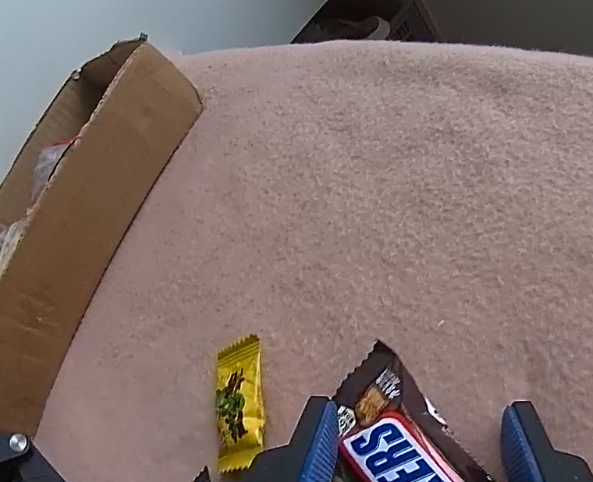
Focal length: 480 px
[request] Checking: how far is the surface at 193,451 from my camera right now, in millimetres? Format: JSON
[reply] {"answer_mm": 174}
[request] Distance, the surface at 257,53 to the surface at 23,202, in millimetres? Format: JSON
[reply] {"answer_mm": 241}
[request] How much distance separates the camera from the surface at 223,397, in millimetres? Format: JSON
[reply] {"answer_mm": 165}
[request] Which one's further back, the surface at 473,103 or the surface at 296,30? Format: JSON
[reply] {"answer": "surface at 296,30"}
